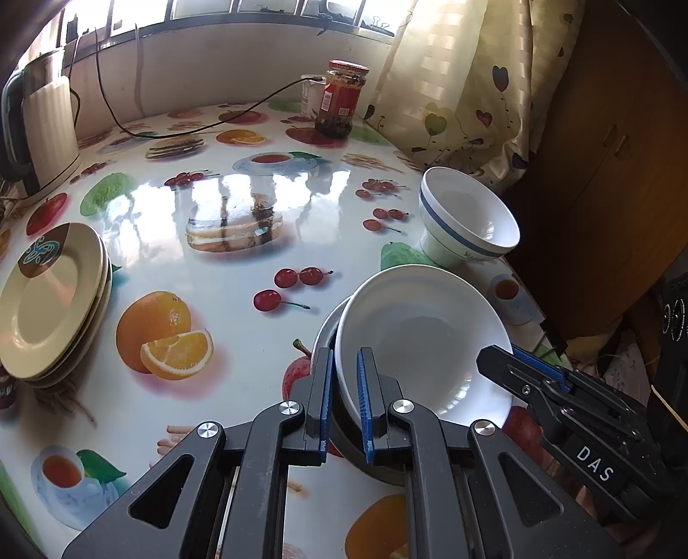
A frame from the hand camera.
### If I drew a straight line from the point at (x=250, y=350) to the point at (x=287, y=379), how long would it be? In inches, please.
1.2 inches

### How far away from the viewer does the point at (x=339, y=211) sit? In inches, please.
10.8 inches

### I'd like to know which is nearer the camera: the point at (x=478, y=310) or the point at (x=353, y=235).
the point at (x=478, y=310)

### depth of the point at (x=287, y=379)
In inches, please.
6.4 inches

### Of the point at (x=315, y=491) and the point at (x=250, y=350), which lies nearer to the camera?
the point at (x=315, y=491)

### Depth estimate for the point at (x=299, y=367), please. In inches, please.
6.7 inches

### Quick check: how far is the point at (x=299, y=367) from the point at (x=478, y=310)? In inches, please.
4.8 inches

